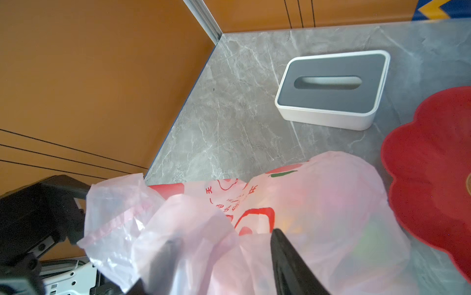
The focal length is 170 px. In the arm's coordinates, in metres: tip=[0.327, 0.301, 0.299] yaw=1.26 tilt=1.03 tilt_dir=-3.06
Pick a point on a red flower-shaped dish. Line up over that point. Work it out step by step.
Red flower-shaped dish: at (425, 150)
Spot straight below the gripper: (309, 229)
Error right in the image ~ 0.191 m
Error up in the image ~ 0.103 m
Image right, in the arm's axes = (cos(yaw), sin(yaw)) = (cos(1.26), sin(1.26)) = (0.306, 0.952)
Image up, in the arm's axes = (-sin(yaw), cos(yaw)) = (-0.952, 0.306)
Move = error right * image right + error up * image up = 0.191 * (0.306, 0.952) + 0.103 * (-0.952, 0.306) = (-0.040, 0.213) m
Goal = tip + move = (0.327, 0.301) + (-0.040, 0.213) = (0.287, 0.514) m
Distance to move = sqrt((-0.040)**2 + 0.213**2) = 0.217 m
Lined up before the move (within 0.02 m)? 0.217 >= 0.02, so no
